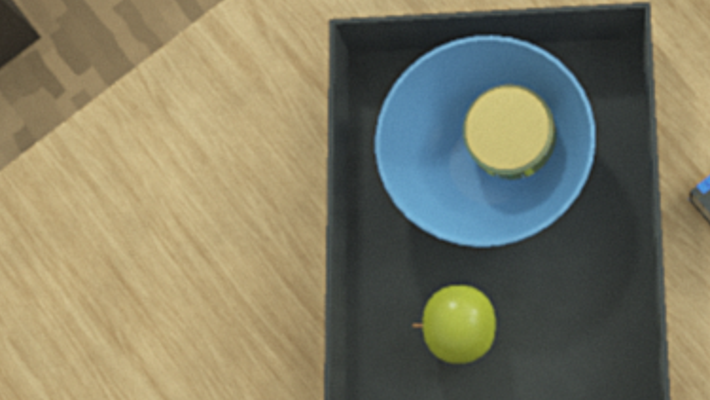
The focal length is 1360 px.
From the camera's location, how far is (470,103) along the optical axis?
51.38 inches

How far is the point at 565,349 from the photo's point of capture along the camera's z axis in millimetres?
1237

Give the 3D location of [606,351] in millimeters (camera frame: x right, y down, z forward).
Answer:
(230, 138, 1229)

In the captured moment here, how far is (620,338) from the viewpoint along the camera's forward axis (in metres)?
1.230

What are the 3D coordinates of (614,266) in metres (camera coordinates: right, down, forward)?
(0.241, 0.061, 1.250)

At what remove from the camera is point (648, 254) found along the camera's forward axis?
1247 millimetres

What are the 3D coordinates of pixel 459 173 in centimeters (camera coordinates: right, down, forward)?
(9.9, -2.5, 129.8)

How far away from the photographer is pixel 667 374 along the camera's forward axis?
1143 mm

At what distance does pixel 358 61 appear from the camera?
135.3 cm

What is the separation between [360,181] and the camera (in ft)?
4.325

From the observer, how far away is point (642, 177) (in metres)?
1.268

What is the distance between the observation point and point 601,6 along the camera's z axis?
4.089 ft
